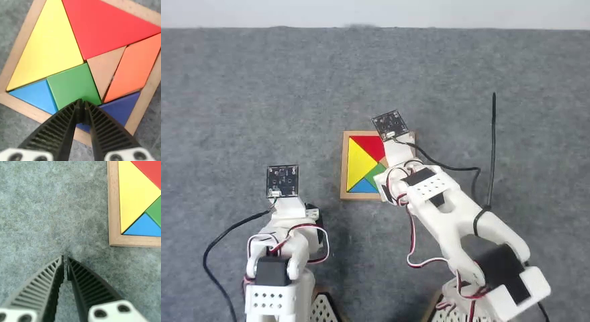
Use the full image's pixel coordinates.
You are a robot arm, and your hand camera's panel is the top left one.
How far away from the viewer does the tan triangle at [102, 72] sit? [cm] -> 12.4 cm
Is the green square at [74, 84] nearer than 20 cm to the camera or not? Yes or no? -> Yes
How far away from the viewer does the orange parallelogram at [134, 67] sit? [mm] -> 121 mm
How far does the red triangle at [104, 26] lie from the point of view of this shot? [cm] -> 12.2 cm
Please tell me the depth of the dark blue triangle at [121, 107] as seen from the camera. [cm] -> 12.4 cm
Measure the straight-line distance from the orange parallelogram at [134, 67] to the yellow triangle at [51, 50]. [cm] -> 7.0 cm
